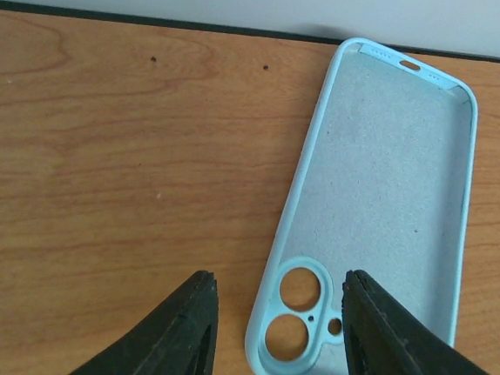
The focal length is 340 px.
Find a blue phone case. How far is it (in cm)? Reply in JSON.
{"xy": [387, 201], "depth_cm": 14.7}
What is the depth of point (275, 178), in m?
0.145
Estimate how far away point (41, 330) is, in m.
0.110
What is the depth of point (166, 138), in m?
0.140
